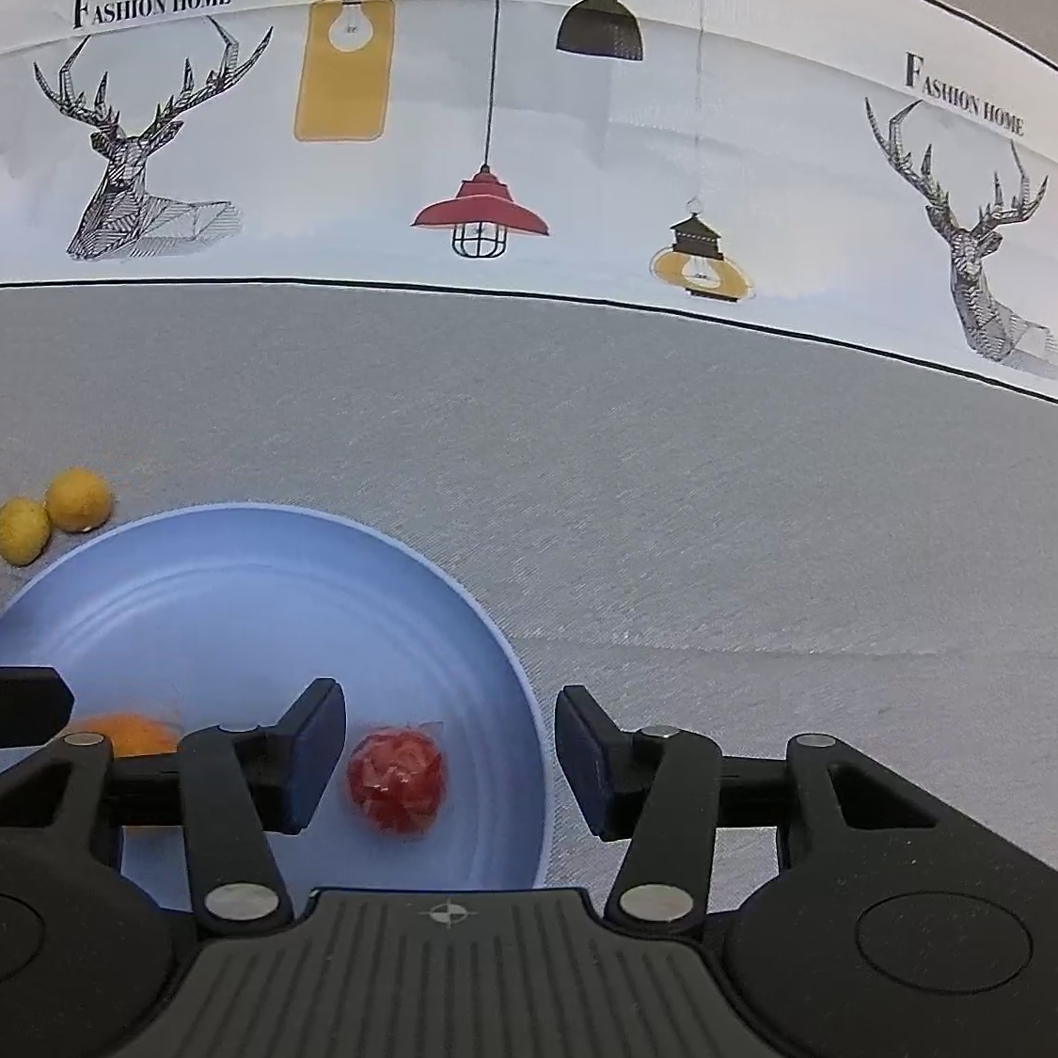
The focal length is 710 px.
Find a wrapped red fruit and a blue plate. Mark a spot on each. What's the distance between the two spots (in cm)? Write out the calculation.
Wrapped red fruit: pixel (398, 778), depth ≈ 19.1 cm
Blue plate: pixel (233, 589), depth ≈ 24.7 cm
Difference in the image plane ≈ 8.0 cm
Depth difference = 24.7 - 19.1 = 5.6 cm
Total distance = √(difference in the image plane² + depth difference²) = √(8.0² + 5.6²) = 9.8 cm
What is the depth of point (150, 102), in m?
0.412
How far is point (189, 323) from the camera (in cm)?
35.7
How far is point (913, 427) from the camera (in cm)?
33.4
